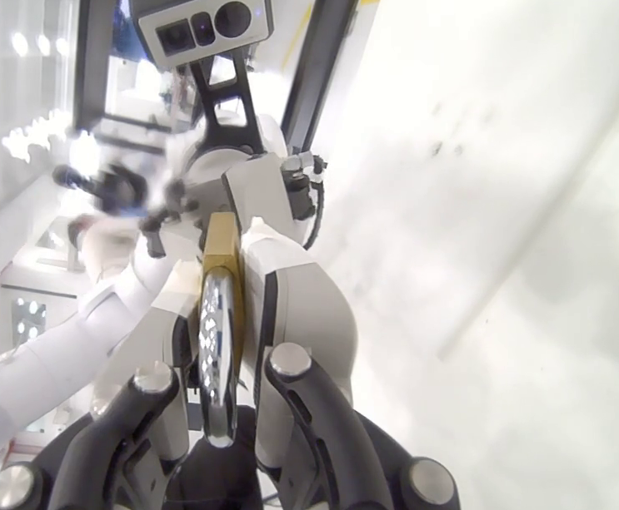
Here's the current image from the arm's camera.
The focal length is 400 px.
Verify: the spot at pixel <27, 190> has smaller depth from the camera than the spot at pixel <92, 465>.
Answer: No
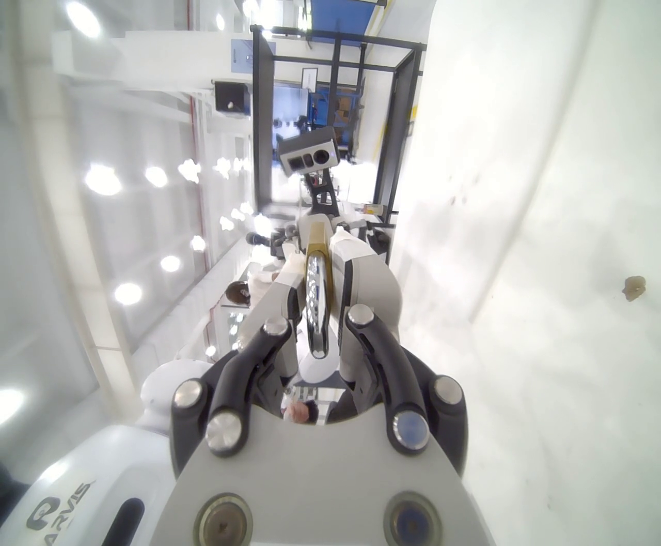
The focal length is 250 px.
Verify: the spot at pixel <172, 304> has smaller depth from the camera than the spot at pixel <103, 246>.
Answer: No
